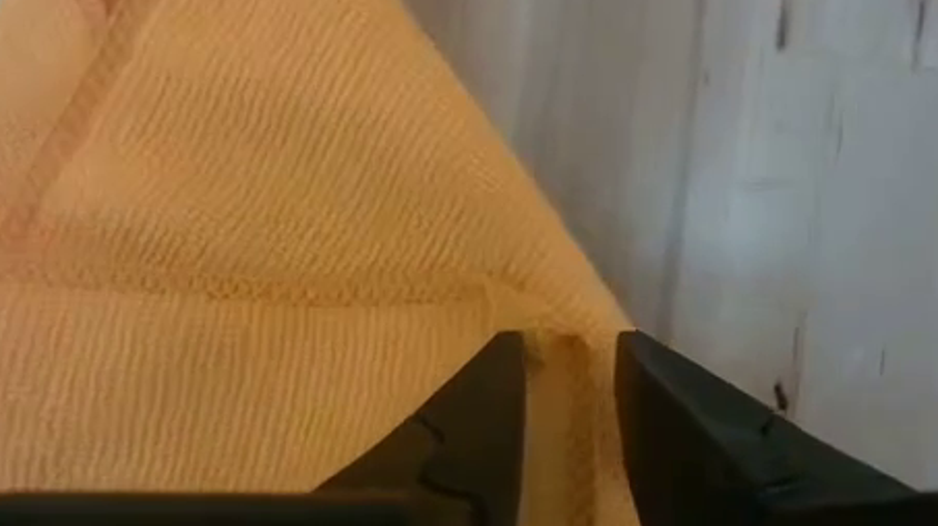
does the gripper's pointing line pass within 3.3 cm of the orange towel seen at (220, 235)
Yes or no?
no

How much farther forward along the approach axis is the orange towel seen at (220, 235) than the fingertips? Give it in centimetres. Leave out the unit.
1.8

